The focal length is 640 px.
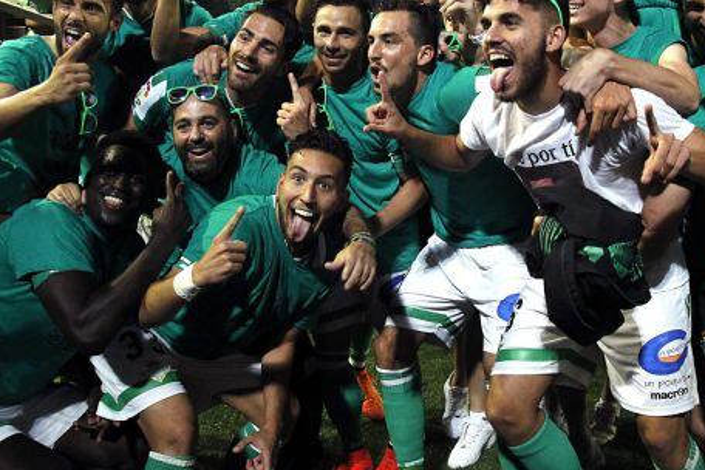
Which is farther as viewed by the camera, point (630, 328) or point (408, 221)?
point (408, 221)

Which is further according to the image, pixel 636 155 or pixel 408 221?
pixel 408 221

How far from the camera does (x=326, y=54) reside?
370 cm

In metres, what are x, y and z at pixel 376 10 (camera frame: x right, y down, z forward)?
(0.13, -1.25, 3.50)

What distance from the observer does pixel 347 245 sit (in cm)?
327

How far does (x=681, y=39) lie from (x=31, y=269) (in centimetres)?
306

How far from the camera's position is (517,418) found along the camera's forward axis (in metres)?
2.74

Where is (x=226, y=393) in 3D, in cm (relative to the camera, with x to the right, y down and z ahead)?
(-59, 75, 331)

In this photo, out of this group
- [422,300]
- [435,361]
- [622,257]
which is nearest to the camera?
[622,257]

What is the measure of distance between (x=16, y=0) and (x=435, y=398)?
36577 millimetres

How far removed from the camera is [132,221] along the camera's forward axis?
3060 mm

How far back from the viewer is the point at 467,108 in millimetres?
3134

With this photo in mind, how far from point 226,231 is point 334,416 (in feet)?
4.98

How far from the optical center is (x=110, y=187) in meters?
2.97

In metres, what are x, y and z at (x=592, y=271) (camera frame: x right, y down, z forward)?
(0.86, 0.13, 2.22)

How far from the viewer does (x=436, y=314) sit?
11.6 ft

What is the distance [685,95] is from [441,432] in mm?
2826

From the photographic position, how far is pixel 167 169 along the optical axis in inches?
126

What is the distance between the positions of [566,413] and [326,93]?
2301 mm

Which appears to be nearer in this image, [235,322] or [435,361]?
[235,322]

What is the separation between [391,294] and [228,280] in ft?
3.47

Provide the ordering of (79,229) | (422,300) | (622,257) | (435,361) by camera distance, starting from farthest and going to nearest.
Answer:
(435,361) → (422,300) → (79,229) → (622,257)

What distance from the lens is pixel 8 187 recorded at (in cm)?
319
